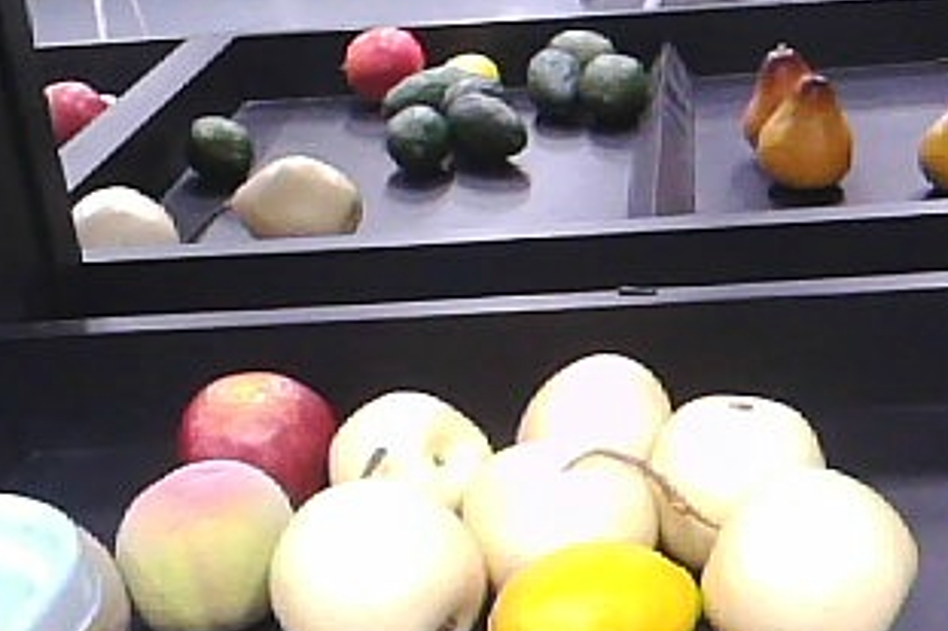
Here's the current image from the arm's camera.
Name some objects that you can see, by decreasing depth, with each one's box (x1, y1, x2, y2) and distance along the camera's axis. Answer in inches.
- red apple: [344, 27, 427, 104]; 58.2 in
- green avocado: [579, 52, 652, 128]; 54.0 in
- green avocado: [445, 91, 527, 168]; 50.3 in
- green avocado: [387, 104, 454, 177]; 49.6 in
- red apple: [177, 369, 338, 506]; 28.2 in

